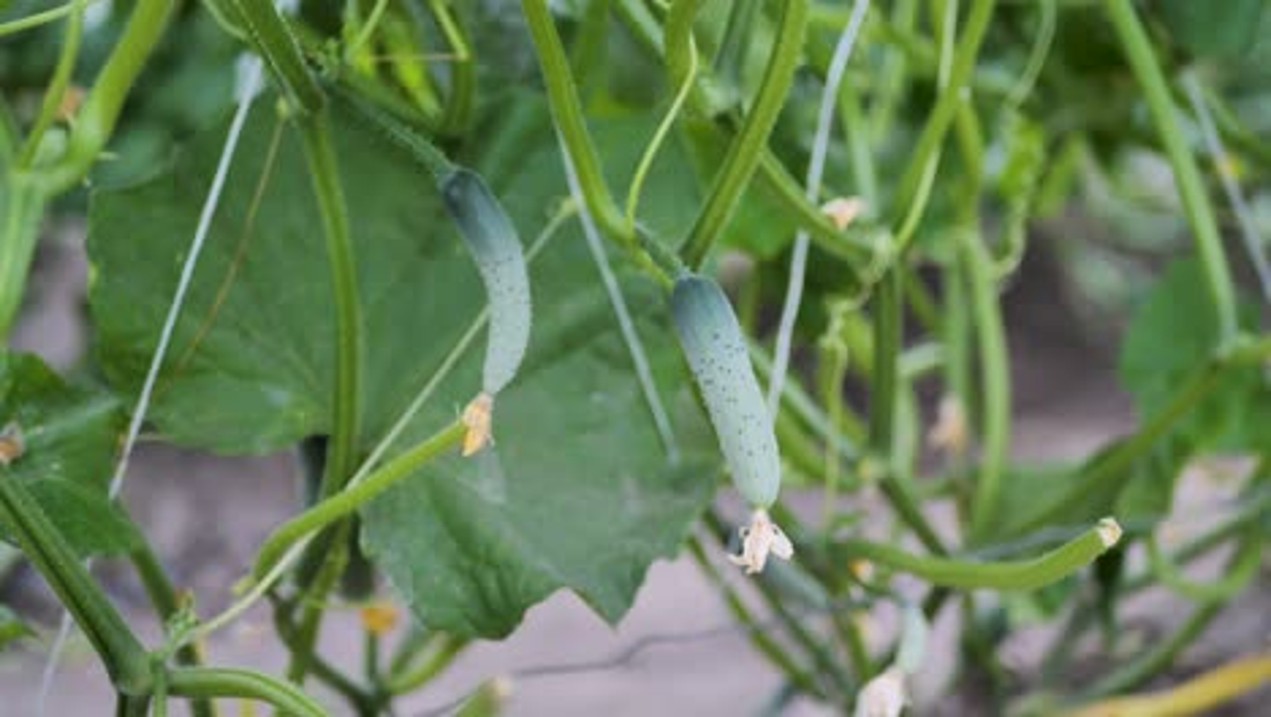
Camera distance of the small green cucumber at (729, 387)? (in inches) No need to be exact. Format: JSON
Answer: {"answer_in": 33}
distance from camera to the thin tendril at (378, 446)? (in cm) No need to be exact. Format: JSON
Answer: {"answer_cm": 101}
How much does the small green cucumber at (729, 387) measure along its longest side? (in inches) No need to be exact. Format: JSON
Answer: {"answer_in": 3}
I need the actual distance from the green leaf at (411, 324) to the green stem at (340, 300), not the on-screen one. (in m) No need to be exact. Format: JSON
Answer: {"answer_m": 0.08}
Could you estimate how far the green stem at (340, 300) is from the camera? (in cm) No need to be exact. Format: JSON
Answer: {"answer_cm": 98}
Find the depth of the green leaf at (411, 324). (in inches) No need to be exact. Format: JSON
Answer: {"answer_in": 42}
